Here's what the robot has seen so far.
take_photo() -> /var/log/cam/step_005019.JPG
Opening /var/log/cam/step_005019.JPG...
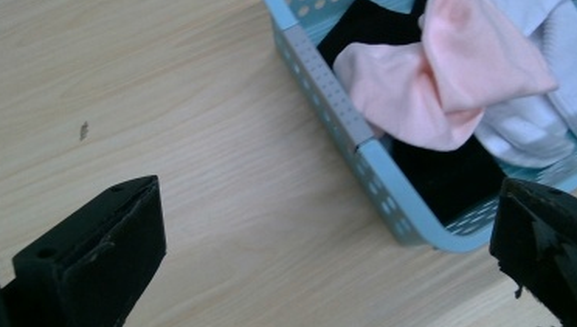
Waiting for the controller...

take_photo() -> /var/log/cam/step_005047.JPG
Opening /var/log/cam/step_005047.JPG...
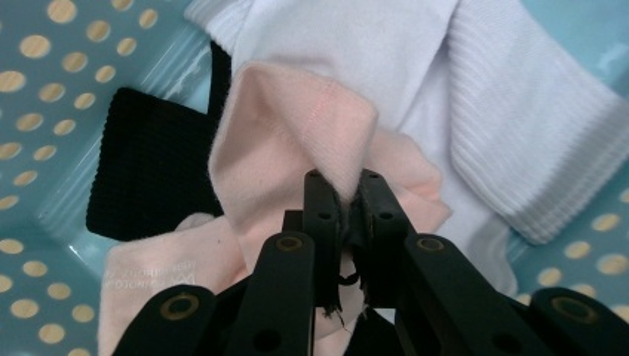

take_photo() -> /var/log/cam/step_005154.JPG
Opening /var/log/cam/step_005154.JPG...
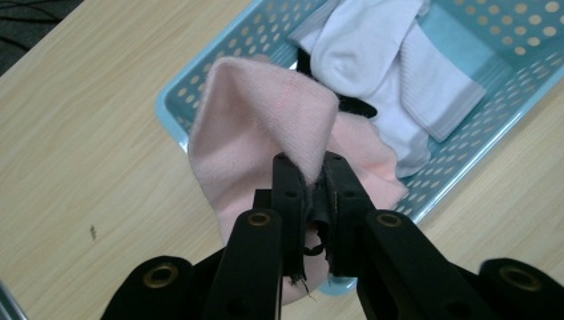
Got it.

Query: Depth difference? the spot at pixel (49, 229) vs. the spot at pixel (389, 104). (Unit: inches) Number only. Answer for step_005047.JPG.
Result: 1.5
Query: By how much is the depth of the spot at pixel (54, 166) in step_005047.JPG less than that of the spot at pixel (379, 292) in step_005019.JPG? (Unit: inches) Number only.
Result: 2.7
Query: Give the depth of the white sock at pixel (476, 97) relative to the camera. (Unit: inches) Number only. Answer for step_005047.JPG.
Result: 5.1
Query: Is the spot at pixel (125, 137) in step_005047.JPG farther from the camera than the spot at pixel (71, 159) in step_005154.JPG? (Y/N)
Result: N.
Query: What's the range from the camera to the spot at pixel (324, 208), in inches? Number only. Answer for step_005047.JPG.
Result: 3.4
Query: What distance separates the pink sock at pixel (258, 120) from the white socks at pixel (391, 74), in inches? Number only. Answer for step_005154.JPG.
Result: 8.9
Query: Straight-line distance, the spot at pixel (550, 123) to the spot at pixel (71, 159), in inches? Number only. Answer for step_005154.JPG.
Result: 19.9
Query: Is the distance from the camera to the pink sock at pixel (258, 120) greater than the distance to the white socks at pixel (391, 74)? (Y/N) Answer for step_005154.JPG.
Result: N.
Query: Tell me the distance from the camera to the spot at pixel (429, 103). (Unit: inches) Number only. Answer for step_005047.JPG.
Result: 5.5
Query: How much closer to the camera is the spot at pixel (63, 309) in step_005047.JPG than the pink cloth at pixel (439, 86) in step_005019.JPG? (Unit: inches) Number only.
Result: 3.0
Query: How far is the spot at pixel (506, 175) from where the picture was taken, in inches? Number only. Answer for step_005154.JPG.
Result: 11.1
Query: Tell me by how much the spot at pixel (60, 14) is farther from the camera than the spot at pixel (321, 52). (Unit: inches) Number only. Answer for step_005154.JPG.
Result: 30.5
